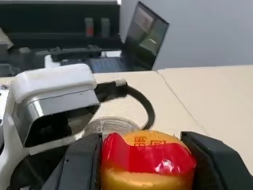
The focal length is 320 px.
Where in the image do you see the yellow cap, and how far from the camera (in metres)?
[146, 177], 0.079 metres

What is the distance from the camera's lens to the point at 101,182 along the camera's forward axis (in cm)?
8.4

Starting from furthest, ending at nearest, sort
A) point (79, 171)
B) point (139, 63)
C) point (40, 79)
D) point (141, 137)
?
point (139, 63) > point (40, 79) > point (141, 137) > point (79, 171)

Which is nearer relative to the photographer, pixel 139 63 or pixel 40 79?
pixel 40 79

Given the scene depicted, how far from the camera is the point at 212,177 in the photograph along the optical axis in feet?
0.248

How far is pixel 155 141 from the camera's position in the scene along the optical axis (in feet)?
0.299

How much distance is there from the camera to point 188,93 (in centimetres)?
64.3

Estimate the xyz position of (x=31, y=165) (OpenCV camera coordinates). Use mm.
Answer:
(-57, 43, 184)

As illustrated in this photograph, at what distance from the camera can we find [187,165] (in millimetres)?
84

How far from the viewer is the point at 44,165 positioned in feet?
0.610

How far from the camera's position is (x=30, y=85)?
0.493 feet

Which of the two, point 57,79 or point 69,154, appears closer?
point 69,154

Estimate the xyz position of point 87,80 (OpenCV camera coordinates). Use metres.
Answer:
(-0.021, -0.008, 0.166)

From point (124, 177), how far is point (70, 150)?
0.053 ft

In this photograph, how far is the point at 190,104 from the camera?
0.602 meters

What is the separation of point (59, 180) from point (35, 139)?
0.101 metres
